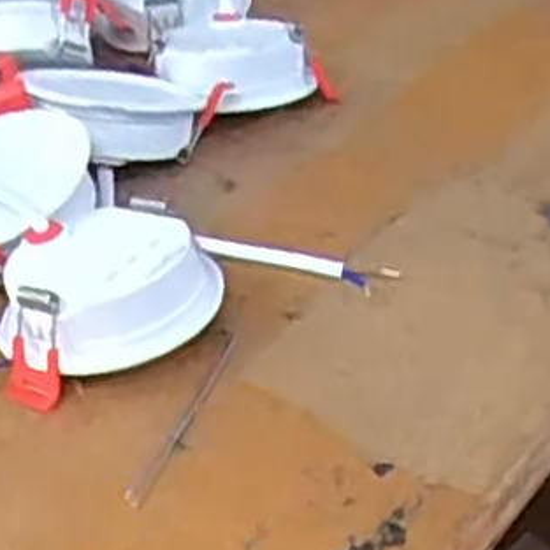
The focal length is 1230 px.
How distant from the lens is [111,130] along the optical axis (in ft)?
1.490

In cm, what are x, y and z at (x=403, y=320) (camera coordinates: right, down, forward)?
(4.3, 1.5, 41.2)

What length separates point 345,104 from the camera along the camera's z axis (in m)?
0.530

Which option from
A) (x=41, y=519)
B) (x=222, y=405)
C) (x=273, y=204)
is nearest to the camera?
(x=41, y=519)

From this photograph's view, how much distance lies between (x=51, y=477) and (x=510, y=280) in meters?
0.170

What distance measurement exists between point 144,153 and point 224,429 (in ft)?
0.448

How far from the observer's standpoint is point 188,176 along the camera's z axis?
482 mm

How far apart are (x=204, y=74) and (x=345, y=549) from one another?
238 mm

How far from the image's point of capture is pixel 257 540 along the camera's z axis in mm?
332

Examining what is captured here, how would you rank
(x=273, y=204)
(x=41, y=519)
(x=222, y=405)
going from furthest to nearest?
(x=273, y=204), (x=222, y=405), (x=41, y=519)

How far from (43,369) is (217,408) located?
0.182 ft

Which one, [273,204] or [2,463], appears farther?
[273,204]

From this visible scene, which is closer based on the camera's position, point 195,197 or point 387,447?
point 387,447

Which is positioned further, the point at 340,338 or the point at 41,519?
the point at 340,338

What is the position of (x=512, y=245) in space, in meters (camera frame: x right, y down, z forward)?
(0.085, -0.011, 0.438)

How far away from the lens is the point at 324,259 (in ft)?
1.411

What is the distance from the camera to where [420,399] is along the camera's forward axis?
0.379 m

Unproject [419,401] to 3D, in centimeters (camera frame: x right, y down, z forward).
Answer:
(4.5, 3.9, 37.9)

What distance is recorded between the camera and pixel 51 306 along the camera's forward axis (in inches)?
14.87

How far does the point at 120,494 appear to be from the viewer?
349mm

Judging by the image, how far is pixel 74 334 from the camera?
378 mm

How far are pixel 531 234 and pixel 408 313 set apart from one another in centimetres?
6.3
